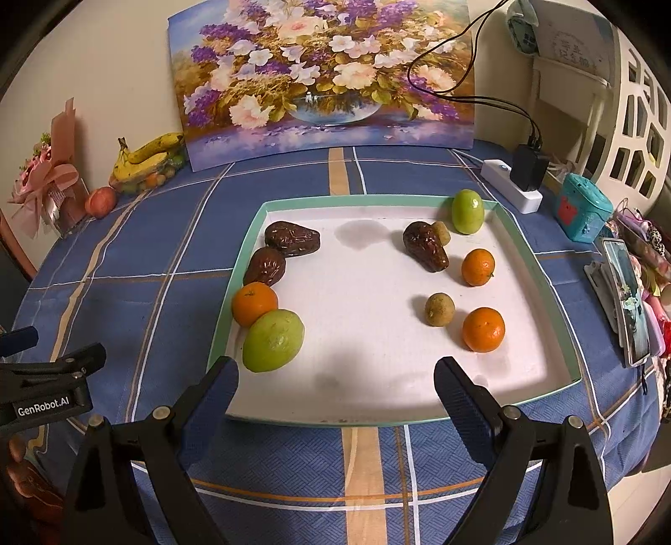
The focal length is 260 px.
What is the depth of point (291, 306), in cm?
22.4
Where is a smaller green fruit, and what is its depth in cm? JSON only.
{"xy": [468, 211], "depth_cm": 23.9}
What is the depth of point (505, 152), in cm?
44.0
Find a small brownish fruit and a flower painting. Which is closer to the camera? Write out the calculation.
Small brownish fruit: at (439, 309), depth ≈ 18.6 cm
Flower painting: at (327, 76), depth ≈ 34.2 cm
Depths: 18.6 < 34.2
Answer: small brownish fruit
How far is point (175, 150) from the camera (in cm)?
43.4
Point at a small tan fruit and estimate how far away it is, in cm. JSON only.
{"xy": [443, 232], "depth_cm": 24.4}
